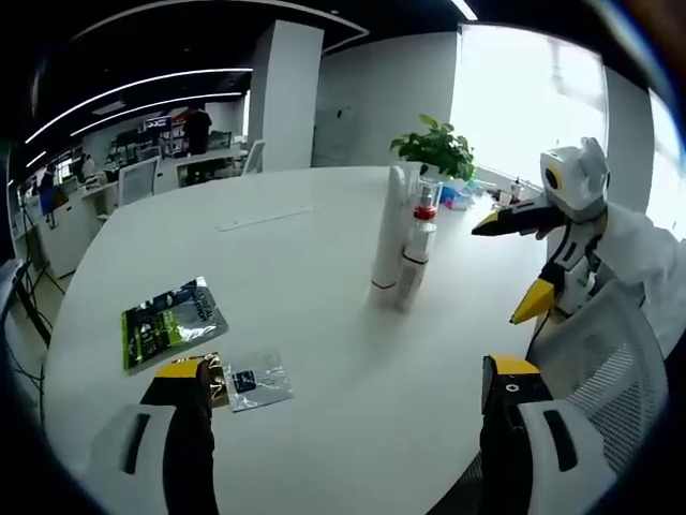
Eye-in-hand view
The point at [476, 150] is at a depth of 195.1 centimetres.
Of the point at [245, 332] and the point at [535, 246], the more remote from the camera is the point at [535, 246].
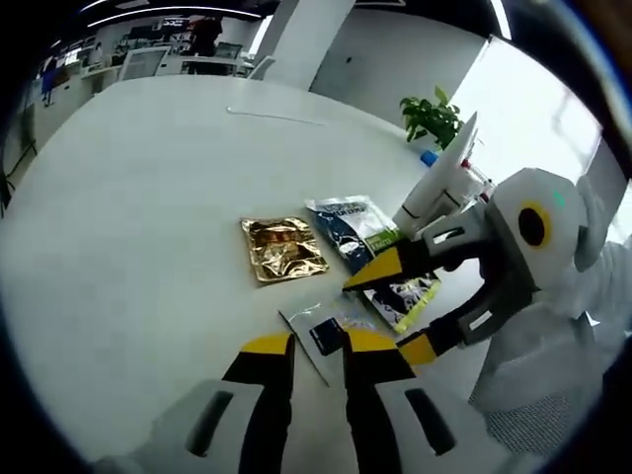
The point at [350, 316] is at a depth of 15.4 centimetres.
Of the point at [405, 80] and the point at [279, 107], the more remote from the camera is the point at [405, 80].
